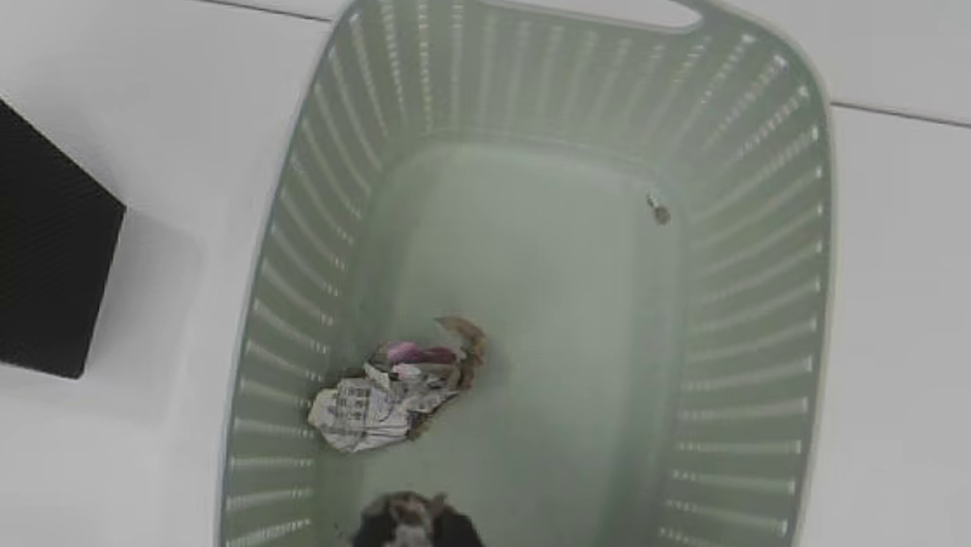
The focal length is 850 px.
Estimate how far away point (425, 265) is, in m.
0.331
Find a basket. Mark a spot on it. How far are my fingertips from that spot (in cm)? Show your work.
Where the fingertips would meet: at (411, 541), depth ≈ 12.1 cm
Basket: at (728, 413), depth ≈ 27.8 cm
Forward = object depth − fingertip depth = 27.8 − 12.1 = 15.7 cm
Right of the fingertips ≈ 10.1 cm
Down from the fingertips ≈ -0.9 cm
Total distance = √(forward² + right² + down²) = √(15.7² + 10.1² + (-0.9)²) = 18.7 cm
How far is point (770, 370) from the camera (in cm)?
25.9
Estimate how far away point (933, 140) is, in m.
0.336
